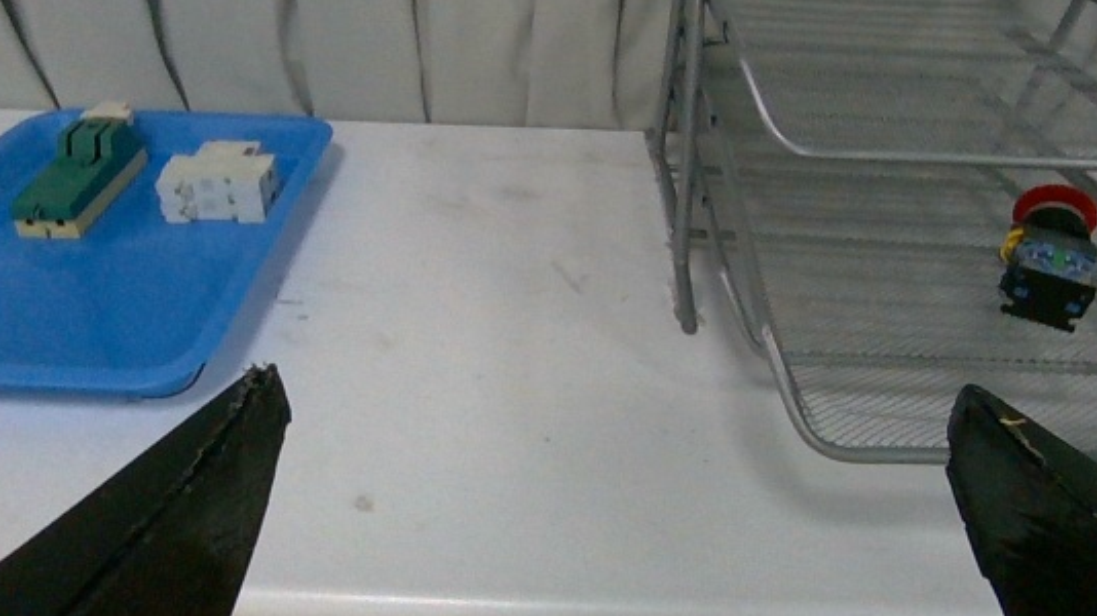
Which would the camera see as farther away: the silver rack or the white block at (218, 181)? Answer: white block
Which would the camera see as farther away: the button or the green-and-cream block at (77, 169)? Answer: green-and-cream block
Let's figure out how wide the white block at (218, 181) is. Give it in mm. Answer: 87
